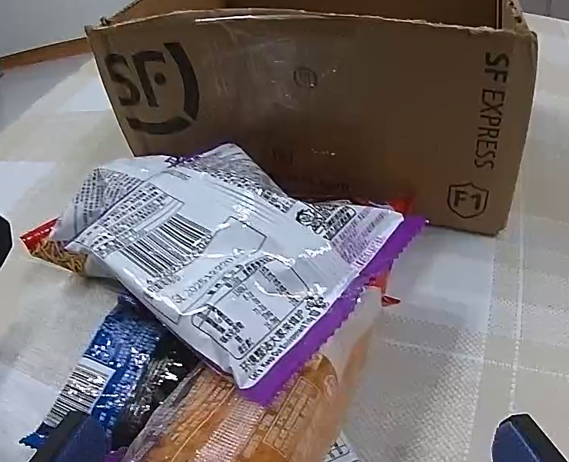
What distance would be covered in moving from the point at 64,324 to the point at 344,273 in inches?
6.19

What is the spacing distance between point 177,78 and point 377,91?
101mm

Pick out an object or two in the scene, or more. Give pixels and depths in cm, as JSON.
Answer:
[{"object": "open cardboard box", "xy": [331, 94], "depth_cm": 20.4}]

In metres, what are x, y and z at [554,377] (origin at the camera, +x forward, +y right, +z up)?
(0.166, 0.112, -0.058)

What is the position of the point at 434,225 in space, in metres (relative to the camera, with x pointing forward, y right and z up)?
(0.237, 0.078, 0.004)

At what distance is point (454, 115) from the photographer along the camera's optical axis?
0.619ft

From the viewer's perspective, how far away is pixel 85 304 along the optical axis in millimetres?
235

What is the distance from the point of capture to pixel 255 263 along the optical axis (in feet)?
0.50

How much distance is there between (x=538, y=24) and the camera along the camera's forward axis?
472 mm

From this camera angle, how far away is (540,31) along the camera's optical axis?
1.480ft

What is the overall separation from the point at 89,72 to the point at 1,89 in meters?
2.45

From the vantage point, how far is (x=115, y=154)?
0.35 metres

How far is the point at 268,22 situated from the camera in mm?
189

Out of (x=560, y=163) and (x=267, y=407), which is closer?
(x=267, y=407)

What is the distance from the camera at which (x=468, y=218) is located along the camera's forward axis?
0.23 m

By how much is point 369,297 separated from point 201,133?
13.6 centimetres

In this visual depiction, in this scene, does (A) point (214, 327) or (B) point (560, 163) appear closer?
(A) point (214, 327)

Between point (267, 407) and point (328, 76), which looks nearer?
point (267, 407)
